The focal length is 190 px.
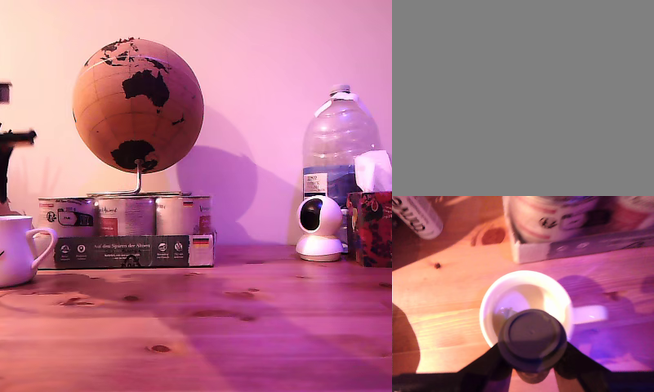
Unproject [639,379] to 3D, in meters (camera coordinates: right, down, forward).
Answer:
(0.033, 0.024, 0.053)

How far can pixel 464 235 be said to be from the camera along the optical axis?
281 mm

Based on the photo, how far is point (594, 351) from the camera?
0.782 feet

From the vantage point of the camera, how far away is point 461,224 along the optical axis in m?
0.286

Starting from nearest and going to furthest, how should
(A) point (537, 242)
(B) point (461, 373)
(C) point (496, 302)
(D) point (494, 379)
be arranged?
(B) point (461, 373), (D) point (494, 379), (C) point (496, 302), (A) point (537, 242)

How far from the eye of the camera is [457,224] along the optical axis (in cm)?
28.6

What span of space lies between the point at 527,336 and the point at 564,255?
0.198 metres

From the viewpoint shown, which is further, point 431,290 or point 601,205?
point 431,290

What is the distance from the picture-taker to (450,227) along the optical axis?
285 mm

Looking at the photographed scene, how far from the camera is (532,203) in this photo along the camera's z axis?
0.168 metres

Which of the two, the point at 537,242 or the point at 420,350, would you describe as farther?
the point at 420,350

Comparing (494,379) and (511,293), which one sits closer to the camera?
(494,379)

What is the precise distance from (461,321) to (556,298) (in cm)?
14.0

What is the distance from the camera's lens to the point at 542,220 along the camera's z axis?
0.184m

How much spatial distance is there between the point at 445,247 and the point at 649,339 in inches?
12.12

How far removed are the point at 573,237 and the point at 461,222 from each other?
6.90 inches

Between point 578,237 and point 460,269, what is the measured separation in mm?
165

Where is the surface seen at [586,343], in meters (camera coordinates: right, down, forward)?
(0.083, 0.064, 0.241)

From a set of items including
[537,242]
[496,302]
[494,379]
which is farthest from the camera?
[537,242]

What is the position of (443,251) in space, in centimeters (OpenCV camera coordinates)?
(-11.6, -6.3, 27.6)

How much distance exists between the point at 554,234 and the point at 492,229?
11.7 cm

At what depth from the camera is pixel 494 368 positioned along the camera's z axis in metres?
0.085

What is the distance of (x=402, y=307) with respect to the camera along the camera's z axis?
257 millimetres
